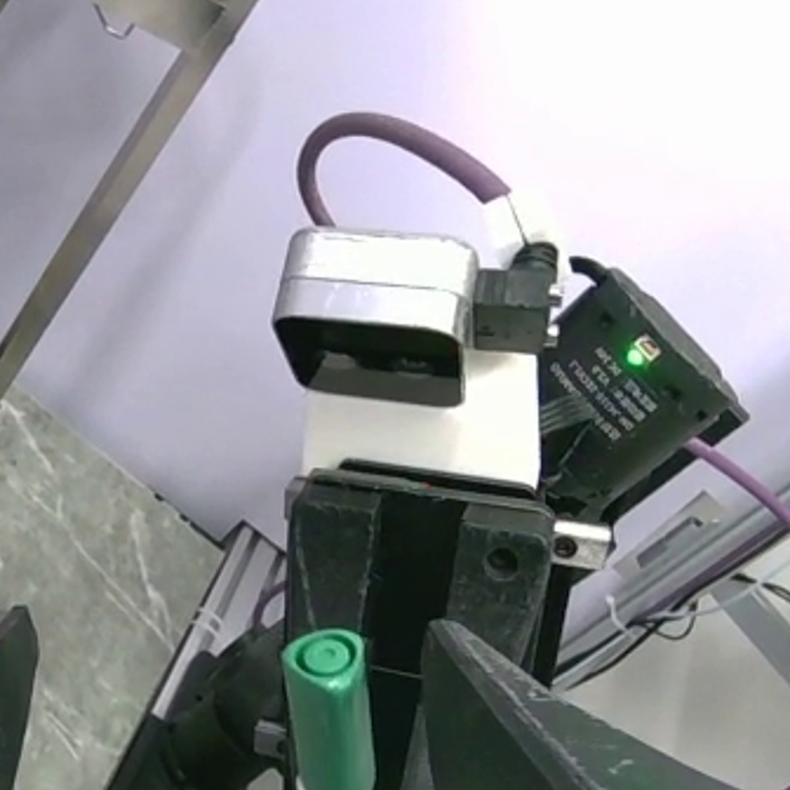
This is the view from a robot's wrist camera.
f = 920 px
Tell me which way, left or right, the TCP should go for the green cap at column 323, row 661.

right

